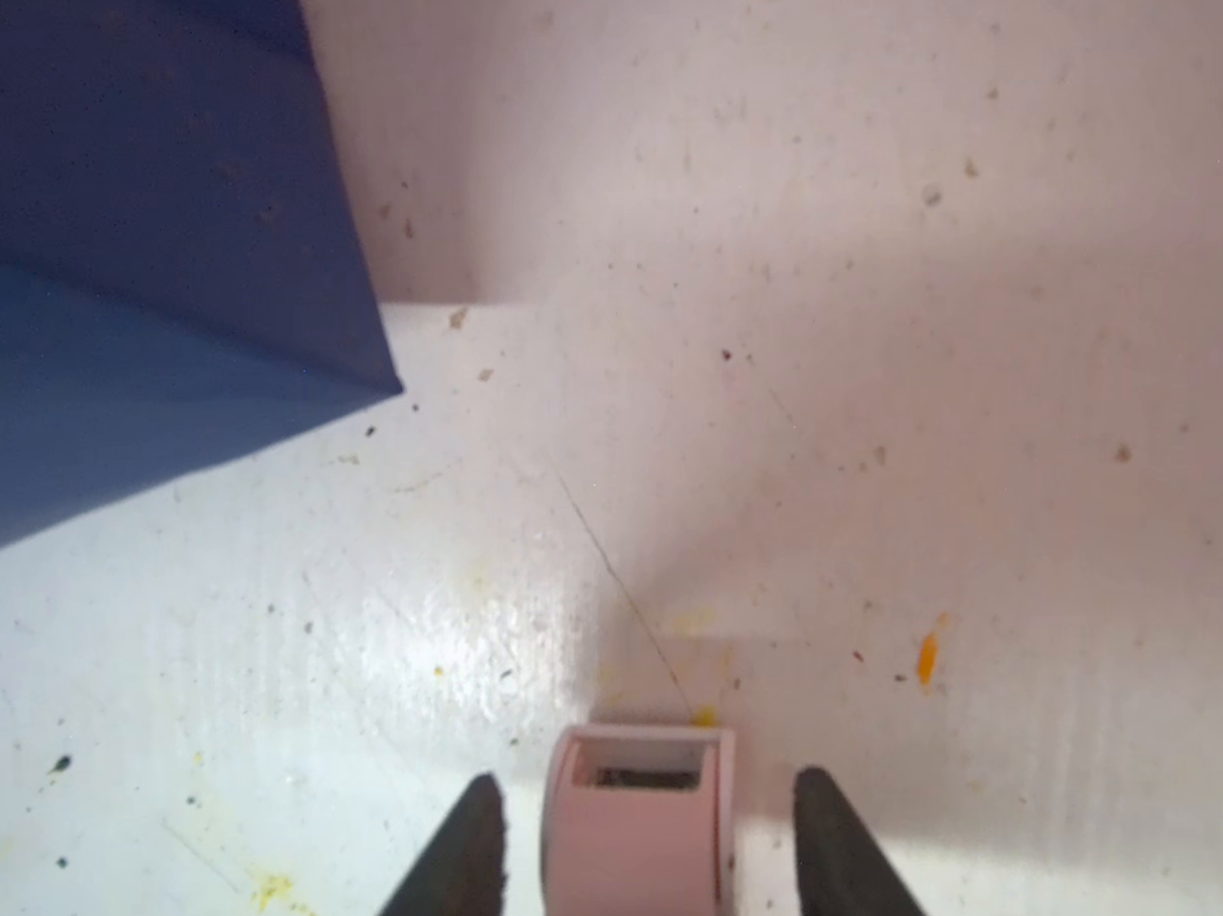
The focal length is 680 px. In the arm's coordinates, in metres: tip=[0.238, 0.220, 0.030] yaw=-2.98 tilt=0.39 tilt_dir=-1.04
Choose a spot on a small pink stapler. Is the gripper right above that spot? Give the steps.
Small pink stapler: pixel (631, 866)
Where the gripper would land: (661, 808)
Error right in the image ≈ -0.002 m
Error up in the image ≈ -0.002 m
Image right, in the arm's axes = (cos(yaw), sin(yaw)) = (cos(-2.98), sin(-2.98)) = (-0.987, -0.161)
Image up, in the arm's axes = (-sin(yaw), cos(yaw)) = (0.161, -0.987)
Move = error right · image right + error up · image up = -0.002 · (-0.987, -0.161) + (-0.002) · (0.161, -0.987) = (0.002, 0.002) m
Target = tip + move = (0.238, 0.220) + (0.002, 0.002) = (0.240, 0.222) m
Distance to move = √(0.002² + 0.002²) = 0.003 m
Lined up (within 0.02 m)? 0.003 < 0.02, so yes
